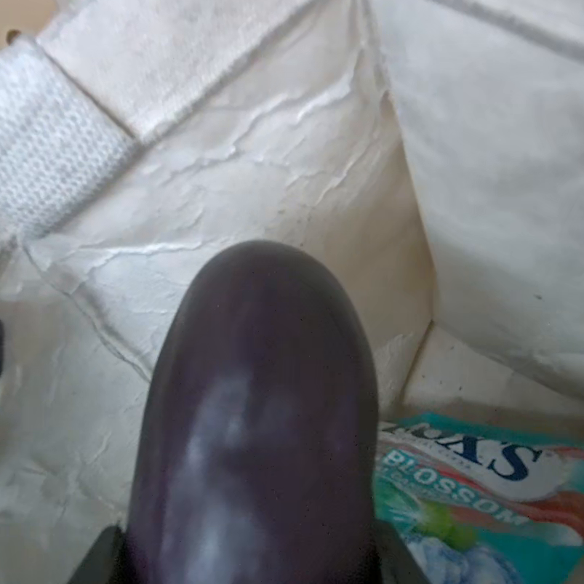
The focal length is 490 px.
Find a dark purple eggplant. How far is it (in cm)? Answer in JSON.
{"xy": [252, 552], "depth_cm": 6.8}
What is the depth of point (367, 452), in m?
0.08
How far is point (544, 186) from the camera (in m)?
0.11
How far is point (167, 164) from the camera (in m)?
0.12
